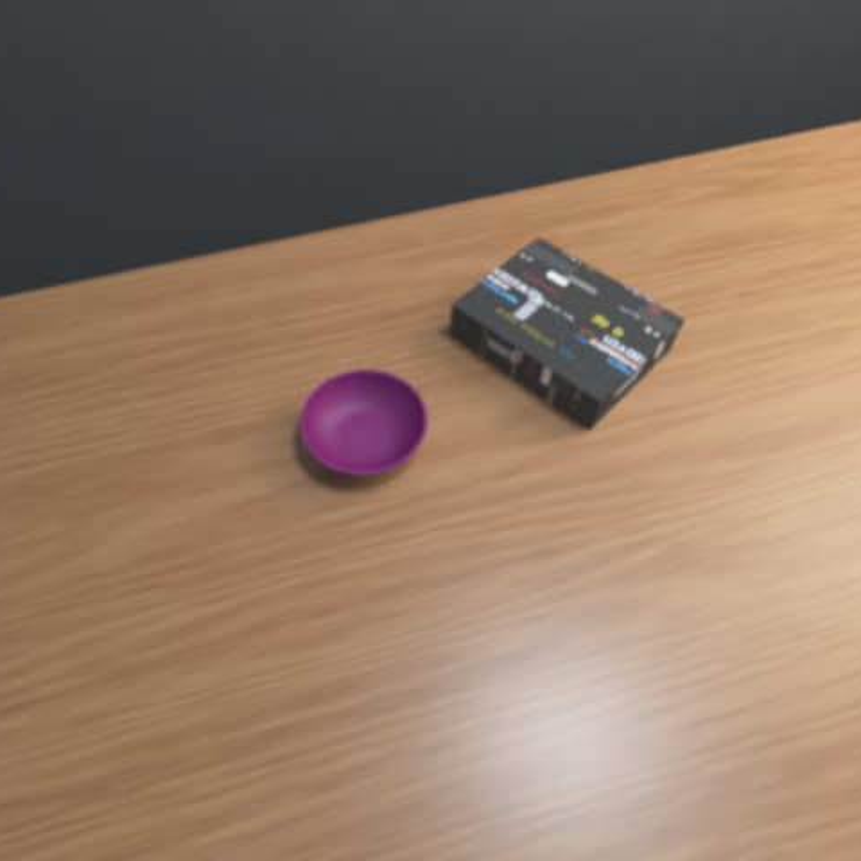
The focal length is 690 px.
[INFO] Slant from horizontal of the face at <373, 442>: 0 deg
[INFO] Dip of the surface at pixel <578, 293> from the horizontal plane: 0 deg
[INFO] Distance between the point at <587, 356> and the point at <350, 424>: 205 mm
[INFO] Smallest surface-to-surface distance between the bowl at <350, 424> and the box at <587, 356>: 82 mm
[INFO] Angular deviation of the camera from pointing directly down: 34 deg
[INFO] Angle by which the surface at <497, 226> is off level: 0 deg
